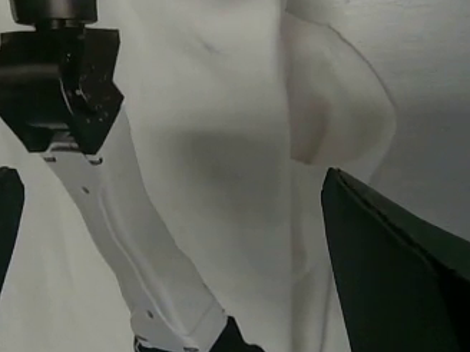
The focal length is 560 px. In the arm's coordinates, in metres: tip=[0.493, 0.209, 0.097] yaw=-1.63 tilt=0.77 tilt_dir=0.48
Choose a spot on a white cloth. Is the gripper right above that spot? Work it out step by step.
White cloth: pixel (225, 96)
Going straight down, the gripper lands at: (269, 119)
Gap right in the image ≈ -0.011 m
Gap up in the image ≈ 0.010 m
Image right, in the arm's axes = (cos(yaw), sin(yaw)) = (cos(-1.63), sin(-1.63)) = (-0.059, -0.998)
Image up, in the arm's axes = (-sin(yaw), cos(yaw)) = (0.998, -0.059)
Move = gap right · image right + gap up · image up = -0.011 · (-0.059, -0.998) + 0.010 · (0.998, -0.059) = (0.011, 0.010) m
Goal = tip + move = (0.493, 0.209) + (0.011, 0.010) = (0.504, 0.219) m
Length of the move = √(0.011² + 0.010²) = 0.015 m
Lined up (within 0.02 m)? 0.015 < 0.02, so yes
